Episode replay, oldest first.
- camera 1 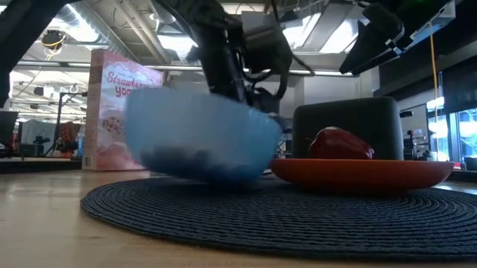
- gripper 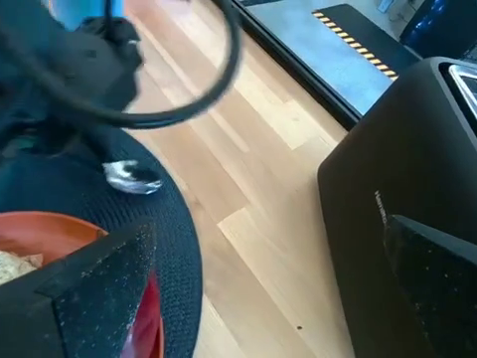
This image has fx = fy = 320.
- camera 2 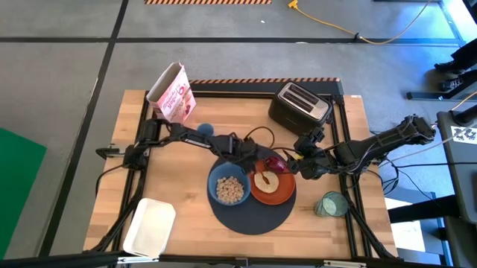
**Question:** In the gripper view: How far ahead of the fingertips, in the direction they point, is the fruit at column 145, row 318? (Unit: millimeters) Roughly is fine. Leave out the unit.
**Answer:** 62

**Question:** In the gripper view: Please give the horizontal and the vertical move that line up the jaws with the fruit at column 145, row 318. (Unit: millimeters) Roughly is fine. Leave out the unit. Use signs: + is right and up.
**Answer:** [-69, -97]

